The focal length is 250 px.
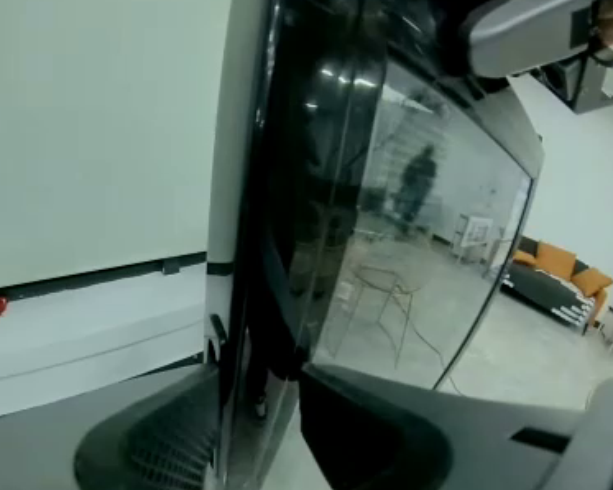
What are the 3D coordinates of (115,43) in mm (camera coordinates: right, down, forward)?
(-556, -634, 492)

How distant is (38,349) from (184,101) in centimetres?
98.2

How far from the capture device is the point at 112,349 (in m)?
0.672

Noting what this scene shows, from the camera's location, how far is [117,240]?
73.1 cm

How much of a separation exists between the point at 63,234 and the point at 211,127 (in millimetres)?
664

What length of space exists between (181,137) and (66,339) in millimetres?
807

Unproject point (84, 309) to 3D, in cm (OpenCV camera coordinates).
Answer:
(-78.0, 24.2, 65.8)

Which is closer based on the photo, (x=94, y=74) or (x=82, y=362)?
(x=94, y=74)

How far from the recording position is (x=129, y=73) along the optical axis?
0.561m

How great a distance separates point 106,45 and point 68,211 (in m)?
0.549

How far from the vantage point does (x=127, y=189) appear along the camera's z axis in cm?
70.1

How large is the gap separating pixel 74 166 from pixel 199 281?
673mm

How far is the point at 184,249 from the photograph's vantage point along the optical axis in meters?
0.959

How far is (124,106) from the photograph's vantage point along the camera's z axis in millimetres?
593

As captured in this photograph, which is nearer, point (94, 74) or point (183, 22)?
point (94, 74)

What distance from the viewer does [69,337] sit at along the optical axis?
0.546m

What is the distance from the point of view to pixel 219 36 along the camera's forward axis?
0.727 m

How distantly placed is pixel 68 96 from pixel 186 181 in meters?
0.504

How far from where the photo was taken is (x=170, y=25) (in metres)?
0.587

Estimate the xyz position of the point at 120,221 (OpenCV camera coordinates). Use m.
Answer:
(-0.647, -0.085, 0.719)
